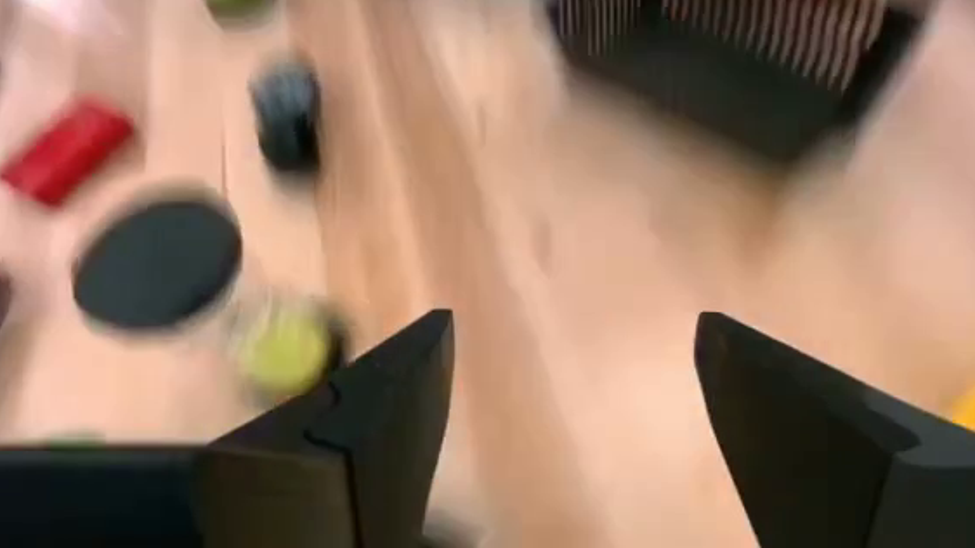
camera depth of the red block at (45, 172):
11 in.
gripper lateral delta to the red block at (45, 172):
Left: 10 in.
